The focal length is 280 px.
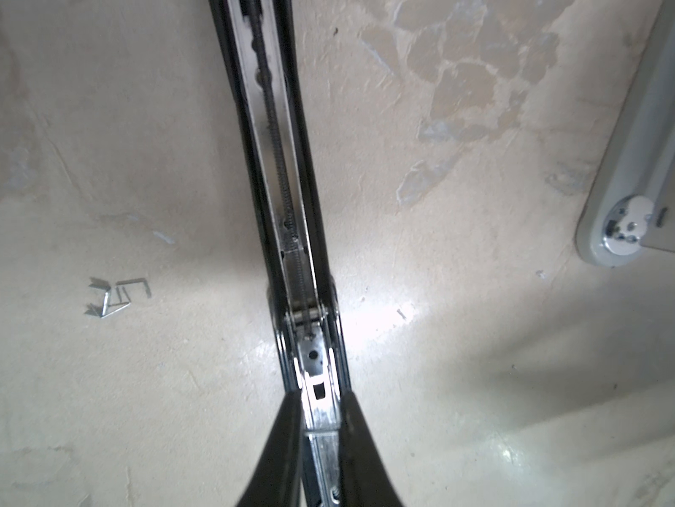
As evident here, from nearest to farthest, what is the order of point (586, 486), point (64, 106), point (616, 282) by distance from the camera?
point (64, 106) < point (616, 282) < point (586, 486)

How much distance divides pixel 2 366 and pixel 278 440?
0.483ft

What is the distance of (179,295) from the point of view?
126 mm

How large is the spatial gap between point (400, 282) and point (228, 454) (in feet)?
0.422

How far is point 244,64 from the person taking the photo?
9.2cm

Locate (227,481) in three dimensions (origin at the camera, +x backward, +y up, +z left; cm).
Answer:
(-15.9, -12.0, 6.3)

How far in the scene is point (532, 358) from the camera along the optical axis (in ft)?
0.573

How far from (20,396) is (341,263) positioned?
162mm

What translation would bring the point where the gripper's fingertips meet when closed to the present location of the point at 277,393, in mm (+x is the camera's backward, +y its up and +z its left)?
(-55, -21, 25)

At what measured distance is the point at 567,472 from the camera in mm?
207

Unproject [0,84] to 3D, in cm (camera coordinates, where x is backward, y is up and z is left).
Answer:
(-9.3, 5.8, 12.4)

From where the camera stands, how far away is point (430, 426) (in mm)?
175

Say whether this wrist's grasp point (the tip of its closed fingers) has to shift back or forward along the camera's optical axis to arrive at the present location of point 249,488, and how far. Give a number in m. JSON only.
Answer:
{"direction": "back", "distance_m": 0.039}

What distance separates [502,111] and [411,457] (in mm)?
184

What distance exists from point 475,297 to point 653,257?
105 millimetres

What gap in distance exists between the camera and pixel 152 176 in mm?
111

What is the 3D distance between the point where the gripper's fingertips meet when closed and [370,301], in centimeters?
6.1

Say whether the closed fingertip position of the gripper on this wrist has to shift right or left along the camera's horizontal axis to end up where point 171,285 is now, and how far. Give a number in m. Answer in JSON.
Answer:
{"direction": "left", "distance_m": 0.068}

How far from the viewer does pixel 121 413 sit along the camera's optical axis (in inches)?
5.38

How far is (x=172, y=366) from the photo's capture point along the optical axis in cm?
13.5

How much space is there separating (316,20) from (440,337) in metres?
0.151

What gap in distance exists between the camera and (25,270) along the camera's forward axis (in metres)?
0.111

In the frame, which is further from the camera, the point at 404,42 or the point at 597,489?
the point at 597,489

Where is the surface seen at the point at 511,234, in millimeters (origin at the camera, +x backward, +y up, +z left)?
(-149, 9, -87)

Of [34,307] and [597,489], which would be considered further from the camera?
[597,489]

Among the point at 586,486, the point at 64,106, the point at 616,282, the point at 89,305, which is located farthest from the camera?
the point at 586,486

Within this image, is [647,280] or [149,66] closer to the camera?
[149,66]
